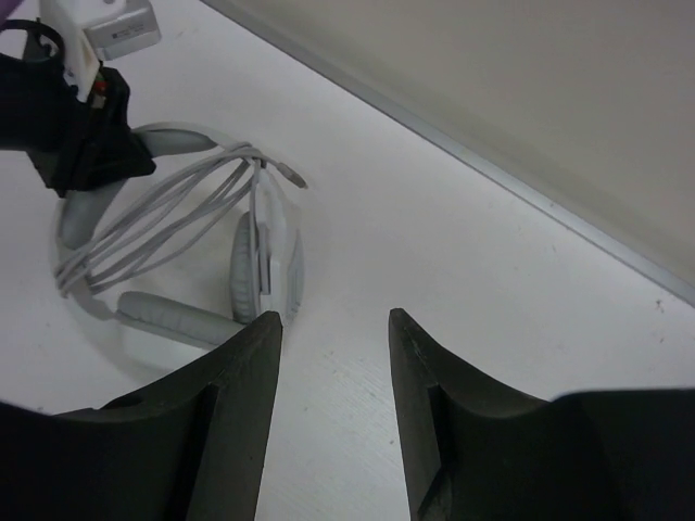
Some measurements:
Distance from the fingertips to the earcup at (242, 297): 218mm.
